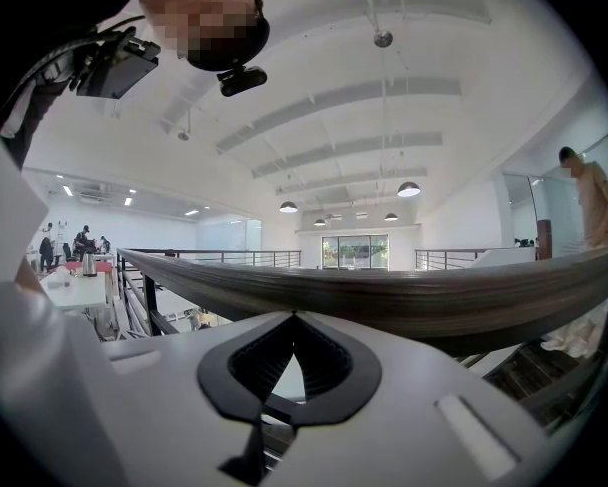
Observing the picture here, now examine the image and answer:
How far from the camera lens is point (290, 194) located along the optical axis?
517.9 centimetres

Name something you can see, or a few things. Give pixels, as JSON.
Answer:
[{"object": "handrail", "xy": [398, 289]}]

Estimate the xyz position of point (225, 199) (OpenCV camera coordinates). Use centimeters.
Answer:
(-189.9, -107.1, 334.2)

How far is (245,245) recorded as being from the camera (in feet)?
16.81

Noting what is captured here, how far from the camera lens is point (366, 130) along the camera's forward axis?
7.998 ft

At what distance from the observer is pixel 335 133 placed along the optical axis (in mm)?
2608

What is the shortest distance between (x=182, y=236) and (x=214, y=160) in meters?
4.21

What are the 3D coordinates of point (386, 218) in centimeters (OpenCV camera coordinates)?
(268.2, -80.6, 458.2)

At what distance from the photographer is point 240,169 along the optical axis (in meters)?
3.67

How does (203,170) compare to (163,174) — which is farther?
(203,170)

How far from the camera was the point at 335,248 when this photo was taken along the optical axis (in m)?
6.31

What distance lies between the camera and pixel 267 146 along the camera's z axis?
9.783 ft

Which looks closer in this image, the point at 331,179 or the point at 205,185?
the point at 205,185

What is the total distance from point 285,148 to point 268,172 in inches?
35.82

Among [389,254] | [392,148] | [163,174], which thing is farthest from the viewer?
[389,254]

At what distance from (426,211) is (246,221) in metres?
6.02

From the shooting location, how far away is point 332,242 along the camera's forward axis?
20.895ft

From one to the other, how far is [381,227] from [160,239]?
863.6cm
